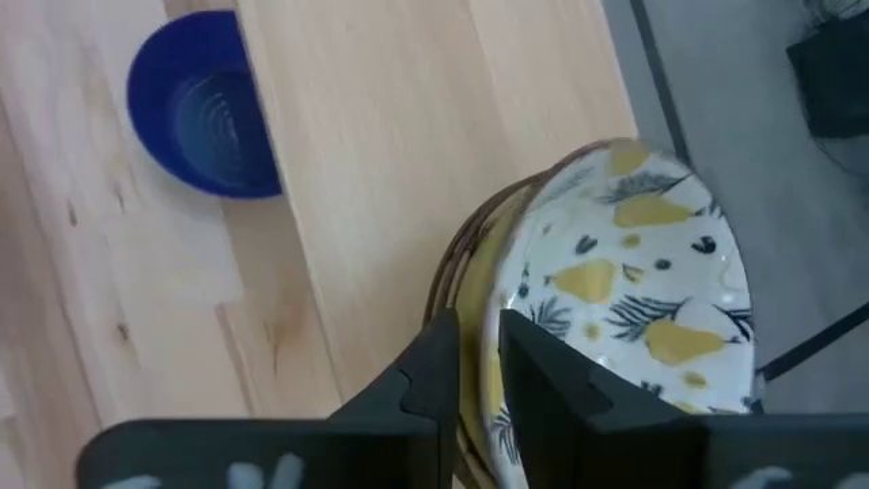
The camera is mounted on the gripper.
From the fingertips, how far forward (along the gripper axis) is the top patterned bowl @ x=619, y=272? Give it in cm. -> 5.0
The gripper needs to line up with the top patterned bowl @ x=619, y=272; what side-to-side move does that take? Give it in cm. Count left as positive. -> -5.6
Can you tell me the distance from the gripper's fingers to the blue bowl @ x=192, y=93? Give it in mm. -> 272
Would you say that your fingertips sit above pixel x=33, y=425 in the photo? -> yes
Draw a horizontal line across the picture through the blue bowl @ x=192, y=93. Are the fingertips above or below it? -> below
